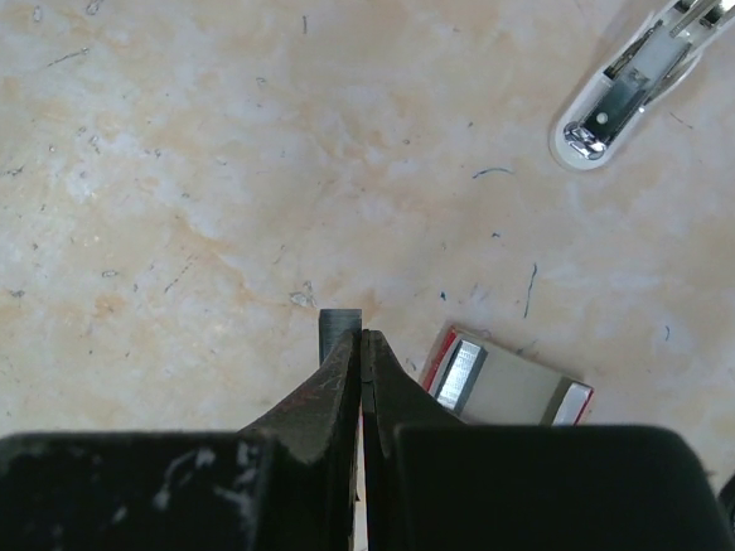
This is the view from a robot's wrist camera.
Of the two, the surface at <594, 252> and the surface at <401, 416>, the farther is the surface at <594, 252>.
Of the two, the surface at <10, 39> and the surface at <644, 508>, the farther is the surface at <10, 39>.
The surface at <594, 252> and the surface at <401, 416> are seventeen centimetres apart.
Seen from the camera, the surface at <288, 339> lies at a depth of twenty-two centimetres.
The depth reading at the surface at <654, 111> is twenty-one centimetres.
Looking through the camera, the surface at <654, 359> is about twenty-two centimetres away.
